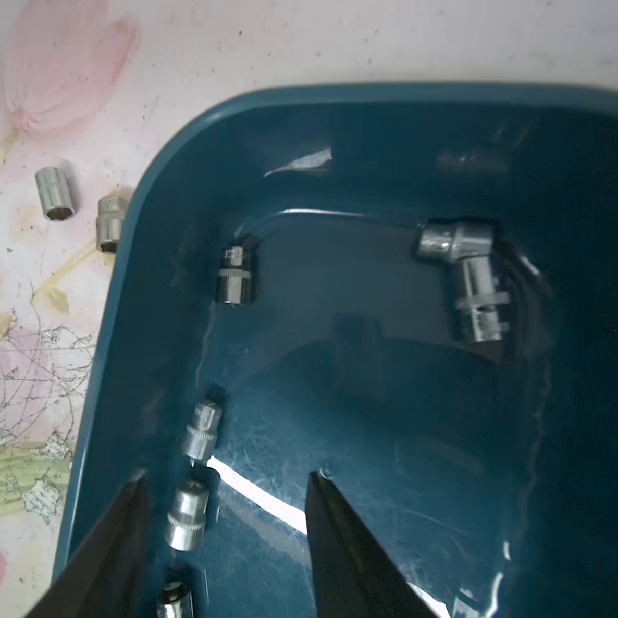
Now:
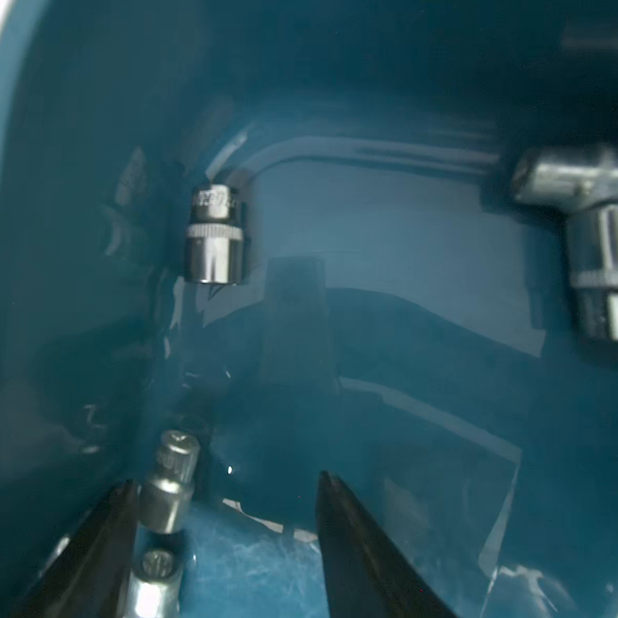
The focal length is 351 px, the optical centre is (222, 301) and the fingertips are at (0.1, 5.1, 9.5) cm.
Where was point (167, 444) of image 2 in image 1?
[200, 404]
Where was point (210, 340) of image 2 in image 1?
[230, 339]
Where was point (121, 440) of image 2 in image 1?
[172, 400]
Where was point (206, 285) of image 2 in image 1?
[227, 304]
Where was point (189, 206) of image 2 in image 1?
[219, 258]
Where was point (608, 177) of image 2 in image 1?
[460, 242]
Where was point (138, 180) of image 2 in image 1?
[189, 245]
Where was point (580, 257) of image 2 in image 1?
[456, 290]
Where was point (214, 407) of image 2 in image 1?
[231, 383]
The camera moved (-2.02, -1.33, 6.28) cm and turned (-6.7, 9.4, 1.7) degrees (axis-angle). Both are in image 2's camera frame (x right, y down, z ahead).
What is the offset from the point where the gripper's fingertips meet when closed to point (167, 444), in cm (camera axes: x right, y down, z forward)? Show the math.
Same point in image 1: (200, 404)
Lens distortion: small
Corrected for the turn = (200, 404) rotated by (6.7, -9.4, -1.7) degrees = (145, 364)
Disparity in y = 364 - 444 = -80 px
Pixels from centre = 364 - 301 = 63 px
Depth = (focal length * move down - pixels from centre * move ahead) / disparity = (351 * (-1.33) - 63 * 6.28) / (-80) = (-466.83 - 395.64) / (-80) = -862.47 / (-80) = 10.8 cm
Right of the camera ~ -1.7 cm
Down from the camera ~ 4.1 cm
Offset = (right, down, depth) - fingertips = (-1.7, 4.1, 10.8) - (0.1, 5.1, 9.5) = (-1.8, -1.0, 1.3) cm
Between the fingers? no
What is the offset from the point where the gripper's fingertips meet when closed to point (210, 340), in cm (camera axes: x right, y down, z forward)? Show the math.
Same point in image 1: (230, 339)
Lens distortion: small
Corrected for the turn = (230, 339) rotated by (6.7, -9.4, -1.7) degrees = (173, 298)
Disparity in y = 298 - 340 = -42 px
Pixels from centre = 298 - 301 = -3 px
Depth = (focal length * move down - pixels from centre * move ahead) / disparity = (351 * (-1.33) - (-3) * 6.28) / (-42) = (-466.83 - (-18.84)) / (-42) = -447.99 / (-42) = 10.7 cm
Right of the camera = (x - centre x) * depth / focal length = (210 - 222) * 10.7 / 351 = -0.4 cm
Down from the camera = (y - centre y) * depth / focal length = (340 - 301) * 10.7 / 351 = 1.2 cm
Offset = (right, down, depth) - fingertips = (-0.4, 1.2, 10.7) - (0.1, 5.1, 9.5) = (-0.5, -3.9, 1.2) cm
Between the fingers? no
